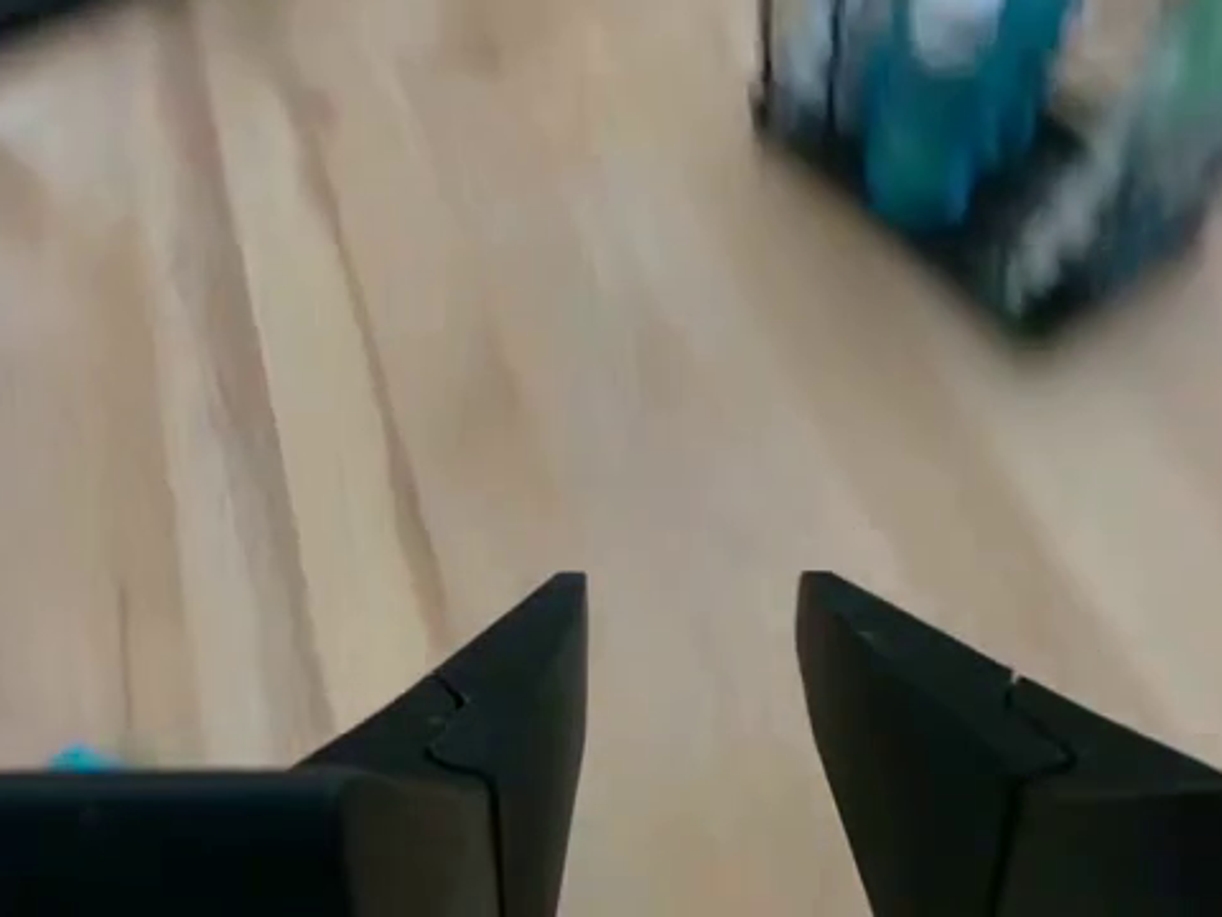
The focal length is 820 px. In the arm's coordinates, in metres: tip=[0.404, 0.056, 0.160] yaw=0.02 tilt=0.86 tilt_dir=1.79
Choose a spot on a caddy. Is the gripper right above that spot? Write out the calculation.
Caddy: at (1042, 128)
Where the gripper would land: (764, 759)
Offset right in the picture: about 0.117 m
Offset up in the picture: about 0.206 m
Picture right, in the arm's axes = (cos(yaw), sin(yaw)) = (cos(0.02), sin(0.02)) = (1.000, 0.020)
Picture up, in the arm's axes = (-sin(yaw), cos(yaw)) = (-0.020, 1.000)
Move = offset right * picture right + offset up * picture up = 0.117 * (1.000, 0.020) + 0.206 * (-0.020, 1.000) = (0.113, 0.208) m
Goal = tip + move = (0.404, 0.056) + (0.113, 0.208) = (0.517, 0.264) m
Length of the move = sqrt(0.113^2 + 0.208^2) = 0.237 m
Lined up (within 0.02 m)? 0.237 >= 0.02, so no
